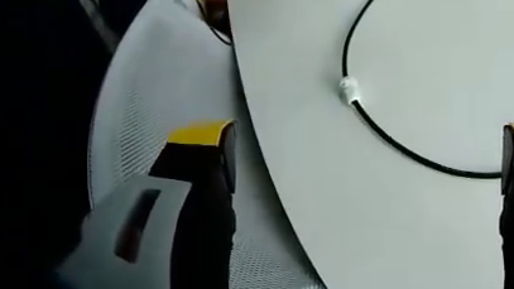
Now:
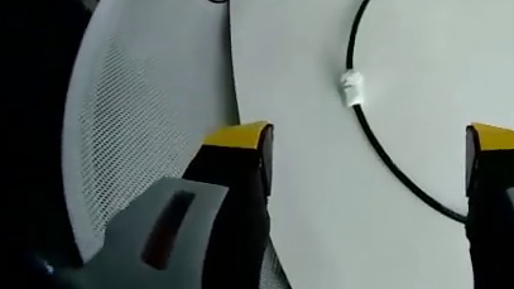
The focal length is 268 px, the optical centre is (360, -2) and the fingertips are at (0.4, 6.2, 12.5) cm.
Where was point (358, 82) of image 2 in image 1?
[353, 84]
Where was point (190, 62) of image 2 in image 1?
[206, 91]
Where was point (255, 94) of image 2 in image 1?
[267, 108]
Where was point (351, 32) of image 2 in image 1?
[343, 51]
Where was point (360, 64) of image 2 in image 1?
[353, 72]
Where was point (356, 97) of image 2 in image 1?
[353, 95]
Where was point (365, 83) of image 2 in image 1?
[360, 84]
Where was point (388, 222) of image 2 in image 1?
[398, 189]
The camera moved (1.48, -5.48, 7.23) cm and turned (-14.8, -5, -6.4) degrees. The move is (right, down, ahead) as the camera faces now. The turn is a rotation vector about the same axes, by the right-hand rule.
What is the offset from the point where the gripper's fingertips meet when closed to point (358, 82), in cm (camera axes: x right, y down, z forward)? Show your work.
In image 1: (353, 84)
Lens distortion: small
Without the rotation = (353, 84) rotated by (14.8, 5, 6.4) degrees = (371, 12)
Parallax in y = 12 - 82 = -70 px
Pixels from centre = 12 - (-2) = 14 px
Depth = (focal length · move down - pixels from centre · move ahead) / parallax = (268 · (-5.48) - 14 · 7.23) / (-70) = (-1468.64 - 101.22) / (-70) = -1569.86 / (-70) = 22.4 cm
Right of the camera ≈ -0.2 cm
Down from the camera ≈ 7.3 cm
From the fingertips = (right, down, depth) - fingertips = (-0.2, 7.3, 22.4) - (0.4, 6.2, 12.5) = (-0.6, 1.1, 9.9) cm
Would closing now pinch that exact spot? no
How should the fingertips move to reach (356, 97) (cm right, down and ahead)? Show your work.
In image 1: (353, 95)
Lens distortion: small
Without the rotation = (353, 95) rotated by (14.8, 5, 6.4) degrees = (370, 22)
Parallax in y = 22 - 97 = -75 px
Pixels from centre = 22 - (-2) = 24 px
Depth = (focal length · move down - pixels from centre · move ahead) / parallax = (268 · (-5.48) - 24 · 7.23) / (-75) = (-1468.64 - 173.52) / (-75) = -1642.16 / (-75) = 21.9 cm
Right of the camera ≈ -0.4 cm
Down from the camera ≈ 8.5 cm
From the fingertips = (right, down, depth) - fingertips = (-0.4, 8.5, 21.9) - (0.4, 6.2, 12.5) = (-0.8, 2.3, 9.4) cm
Would closing now pinch that exact spot? no
